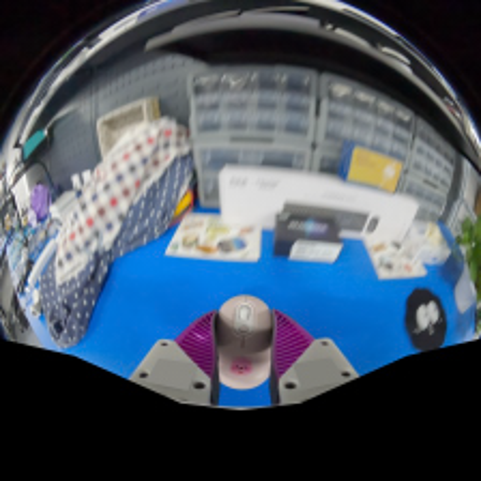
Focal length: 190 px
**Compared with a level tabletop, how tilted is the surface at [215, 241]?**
1 deg.

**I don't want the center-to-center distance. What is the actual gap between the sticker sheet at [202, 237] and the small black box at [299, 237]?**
3.2 centimeters.

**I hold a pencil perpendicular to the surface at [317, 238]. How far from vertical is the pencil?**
6 deg.

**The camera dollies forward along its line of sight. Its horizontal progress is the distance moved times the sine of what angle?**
48 deg.

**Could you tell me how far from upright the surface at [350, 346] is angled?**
90 deg.

